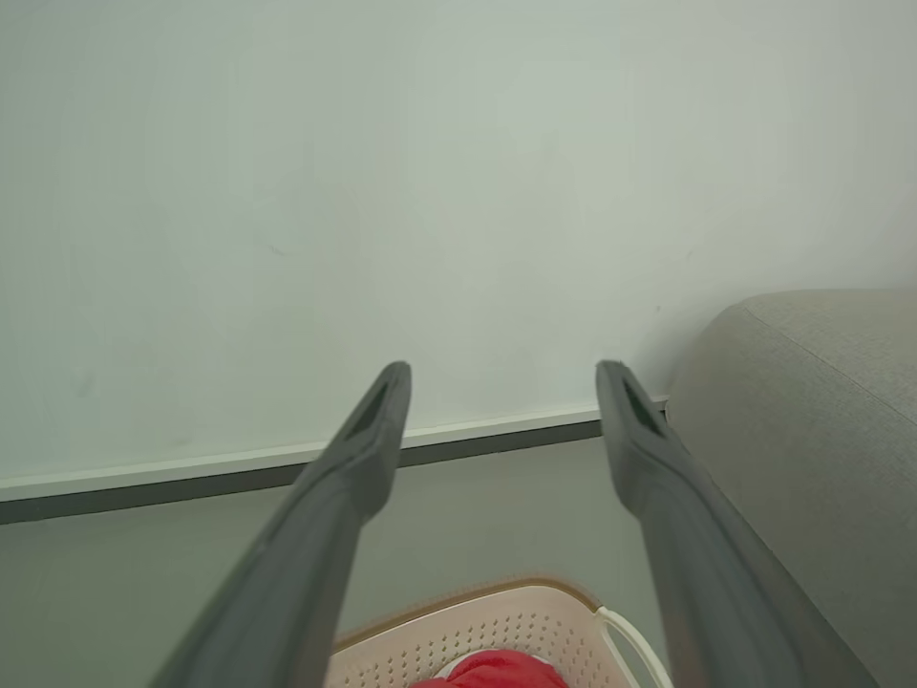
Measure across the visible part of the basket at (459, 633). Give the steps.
True size ≈ 22.9 cm
Edge pixels: (355, 633), (639, 633)
Size in pixels = 639 − 355 = 284 px
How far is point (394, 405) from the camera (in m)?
0.101
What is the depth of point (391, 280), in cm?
53.2
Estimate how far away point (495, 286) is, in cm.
58.1
